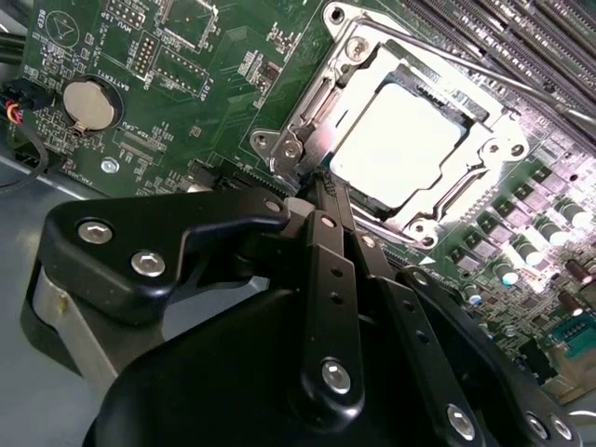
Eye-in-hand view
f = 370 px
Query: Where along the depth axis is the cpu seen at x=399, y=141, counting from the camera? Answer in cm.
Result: Estimated at 15 centimetres.
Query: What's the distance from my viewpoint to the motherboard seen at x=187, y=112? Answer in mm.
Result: Maybe 154 millimetres.
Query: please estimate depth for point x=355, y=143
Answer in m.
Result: Maybe 0.15 metres.
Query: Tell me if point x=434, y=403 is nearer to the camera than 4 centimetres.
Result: No
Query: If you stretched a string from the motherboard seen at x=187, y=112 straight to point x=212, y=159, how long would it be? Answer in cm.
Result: Around 2 centimetres, point to point.
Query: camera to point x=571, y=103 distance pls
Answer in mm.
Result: The camera is 146 millimetres from point x=571, y=103.
